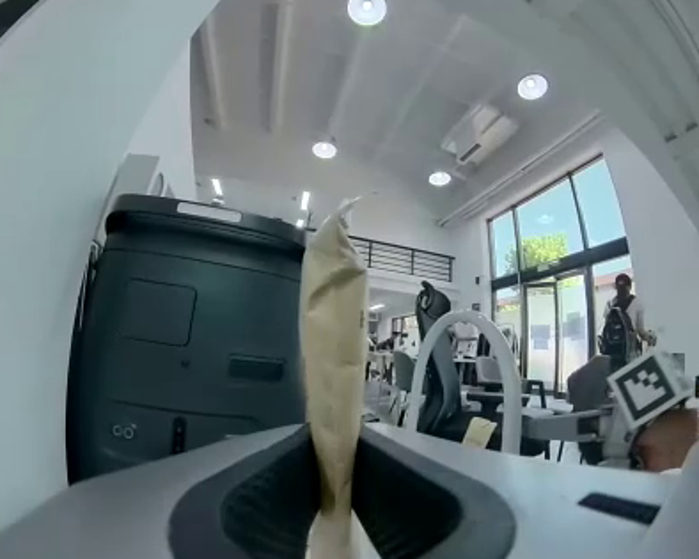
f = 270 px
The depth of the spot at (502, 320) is 5.66 m.
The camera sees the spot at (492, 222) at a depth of 6.37 m.
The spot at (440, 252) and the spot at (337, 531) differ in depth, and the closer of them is the spot at (337, 531).
